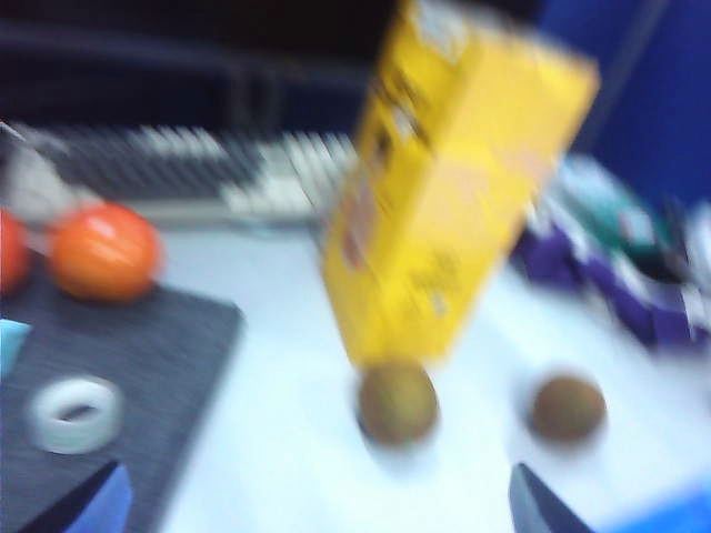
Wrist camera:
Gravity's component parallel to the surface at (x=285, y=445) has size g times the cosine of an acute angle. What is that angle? ~90°
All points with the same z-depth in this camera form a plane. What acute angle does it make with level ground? ~56°
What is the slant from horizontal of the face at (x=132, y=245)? ~45°
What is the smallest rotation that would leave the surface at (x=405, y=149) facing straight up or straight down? ~85°
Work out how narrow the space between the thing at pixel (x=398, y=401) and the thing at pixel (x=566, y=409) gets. ~9.6 cm
